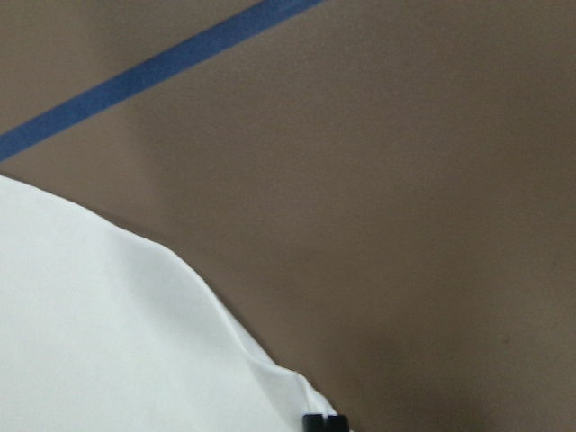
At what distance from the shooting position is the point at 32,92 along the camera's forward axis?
17.3cm

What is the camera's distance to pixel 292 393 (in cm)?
17.1

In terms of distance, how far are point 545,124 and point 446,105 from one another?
1.42 inches

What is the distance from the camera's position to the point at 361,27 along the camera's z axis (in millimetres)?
155

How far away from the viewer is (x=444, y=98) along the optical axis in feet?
0.506

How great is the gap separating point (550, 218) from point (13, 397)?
0.792 ft

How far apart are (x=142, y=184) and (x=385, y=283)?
0.351 feet

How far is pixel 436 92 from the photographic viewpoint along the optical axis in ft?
0.506

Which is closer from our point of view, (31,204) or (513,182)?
(513,182)

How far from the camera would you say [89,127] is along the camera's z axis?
17.2 cm

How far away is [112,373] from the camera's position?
183 mm

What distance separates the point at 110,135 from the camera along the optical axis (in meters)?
0.171

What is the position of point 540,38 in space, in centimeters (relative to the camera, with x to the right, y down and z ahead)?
(9.0, -6.3, 14.8)

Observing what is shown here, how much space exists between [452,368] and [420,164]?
0.083 metres

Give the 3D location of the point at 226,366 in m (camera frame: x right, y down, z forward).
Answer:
(-0.027, 0.064, 0.176)

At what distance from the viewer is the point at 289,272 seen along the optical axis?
0.169m

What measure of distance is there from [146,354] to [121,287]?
0.102 feet

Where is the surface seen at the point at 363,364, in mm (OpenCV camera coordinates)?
(30, 62, 171)

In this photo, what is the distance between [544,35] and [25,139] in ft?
0.679

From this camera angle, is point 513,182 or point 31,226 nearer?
point 513,182
